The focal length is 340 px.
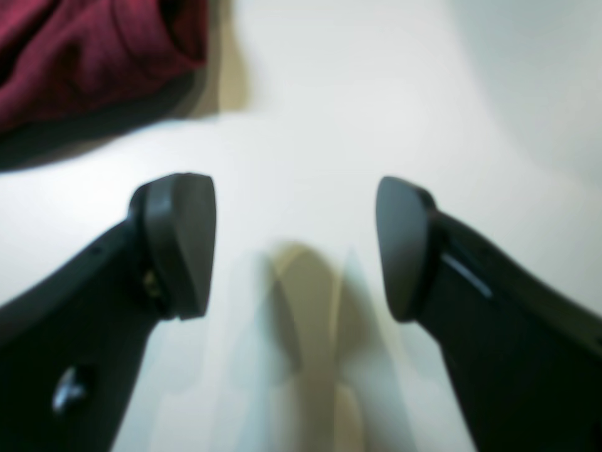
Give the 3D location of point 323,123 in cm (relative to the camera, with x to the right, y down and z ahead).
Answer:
(1.0, -4.5, 15.3)

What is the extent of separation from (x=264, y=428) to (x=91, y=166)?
0.131m

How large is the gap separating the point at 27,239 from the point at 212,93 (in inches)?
4.03

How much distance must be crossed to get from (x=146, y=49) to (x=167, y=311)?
10.7 centimetres

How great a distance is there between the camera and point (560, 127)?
148mm

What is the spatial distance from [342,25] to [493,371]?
6.27 inches

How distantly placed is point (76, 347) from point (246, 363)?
0.077 meters

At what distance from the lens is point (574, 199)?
141 mm

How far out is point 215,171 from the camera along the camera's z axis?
0.149m

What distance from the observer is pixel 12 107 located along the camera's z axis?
0.471ft

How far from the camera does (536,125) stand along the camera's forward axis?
0.149 meters

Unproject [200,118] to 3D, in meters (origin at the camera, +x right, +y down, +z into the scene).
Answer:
(-0.046, -0.049, 0.155)

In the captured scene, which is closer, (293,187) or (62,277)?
(62,277)

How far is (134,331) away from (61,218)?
0.318ft

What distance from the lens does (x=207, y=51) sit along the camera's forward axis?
156 mm

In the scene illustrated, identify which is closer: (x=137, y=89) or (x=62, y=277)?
(x=62, y=277)

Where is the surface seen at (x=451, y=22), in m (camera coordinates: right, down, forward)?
(0.071, -0.096, 0.163)

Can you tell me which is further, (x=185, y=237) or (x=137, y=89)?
(x=137, y=89)

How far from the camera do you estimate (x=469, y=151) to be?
14.7 cm

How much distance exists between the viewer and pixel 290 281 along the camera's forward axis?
0.447 ft

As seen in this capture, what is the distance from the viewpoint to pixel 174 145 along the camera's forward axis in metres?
0.153
